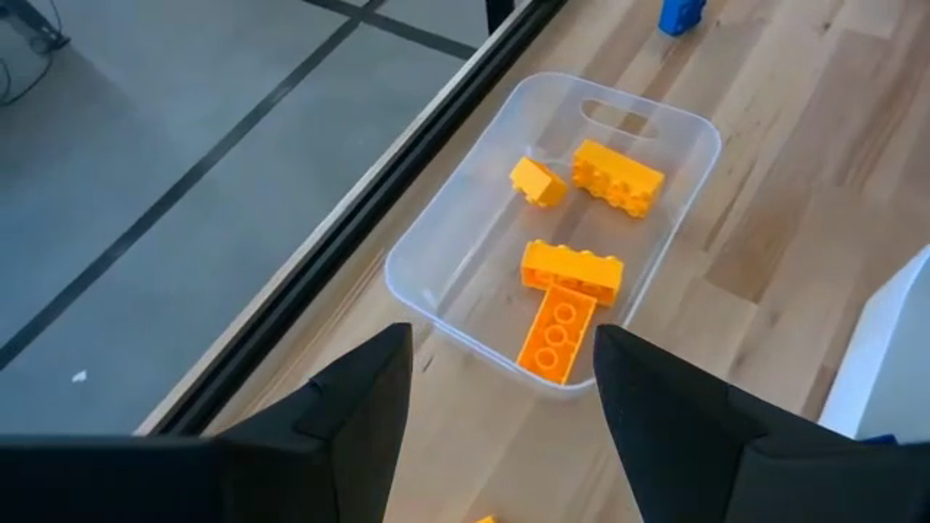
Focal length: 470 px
(1) Longest side of the yellow-orange block at column 567, row 310 — how long?
Solution: around 2.3 in
(2) Give the depth of the yellow-orange brick at column 621, row 180 relative to the camera.
Solution: around 13.3 in
(3) Give me the range from the camera to the yellow-orange block at column 567, row 310.
Solution: around 12.1 in
(4) Would you mind estimating how wide the yellow-orange block at column 567, row 310 is?
Solution: around 1.3 in
(5) Could you tell me whether the yellow-orange brick at column 621, row 180 would fit into a gap 3 in wide?
Solution: yes
